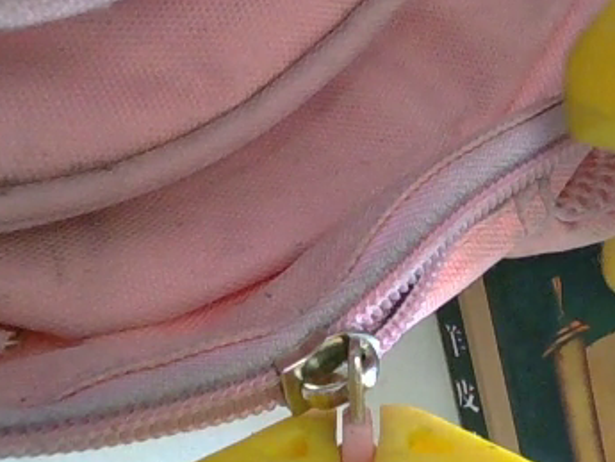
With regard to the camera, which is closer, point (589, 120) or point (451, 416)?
point (589, 120)

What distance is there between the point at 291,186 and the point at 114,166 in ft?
0.098

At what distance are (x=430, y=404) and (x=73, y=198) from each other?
0.332 ft

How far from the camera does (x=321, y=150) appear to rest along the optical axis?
0.124m

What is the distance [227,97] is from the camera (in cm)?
11.3

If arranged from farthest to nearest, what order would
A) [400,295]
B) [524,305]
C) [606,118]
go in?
[524,305] > [400,295] > [606,118]

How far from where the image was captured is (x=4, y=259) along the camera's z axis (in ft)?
0.356

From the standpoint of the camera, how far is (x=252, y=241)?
0.119 meters

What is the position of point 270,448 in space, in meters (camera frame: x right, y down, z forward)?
(-0.004, 0.025, 0.082)

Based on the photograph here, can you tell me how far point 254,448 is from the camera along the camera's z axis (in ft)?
0.268

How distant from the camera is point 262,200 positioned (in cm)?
12.1

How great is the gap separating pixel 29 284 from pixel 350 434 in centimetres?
5.6

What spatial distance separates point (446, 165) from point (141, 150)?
4.8 cm

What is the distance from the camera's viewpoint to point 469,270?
113mm

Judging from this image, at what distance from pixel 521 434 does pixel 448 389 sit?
21 millimetres

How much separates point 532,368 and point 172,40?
117 millimetres

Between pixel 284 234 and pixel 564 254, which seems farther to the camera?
pixel 564 254

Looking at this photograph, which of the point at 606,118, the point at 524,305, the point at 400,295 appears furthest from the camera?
the point at 524,305

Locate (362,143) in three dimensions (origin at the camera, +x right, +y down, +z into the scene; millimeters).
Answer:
(10, -16, 125)

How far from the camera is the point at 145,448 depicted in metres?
0.137

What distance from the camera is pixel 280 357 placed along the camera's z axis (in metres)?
0.102

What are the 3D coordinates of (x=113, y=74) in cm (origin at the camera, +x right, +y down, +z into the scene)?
(-2.9, -2.4, 10.7)

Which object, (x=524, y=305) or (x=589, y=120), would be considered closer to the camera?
(x=589, y=120)
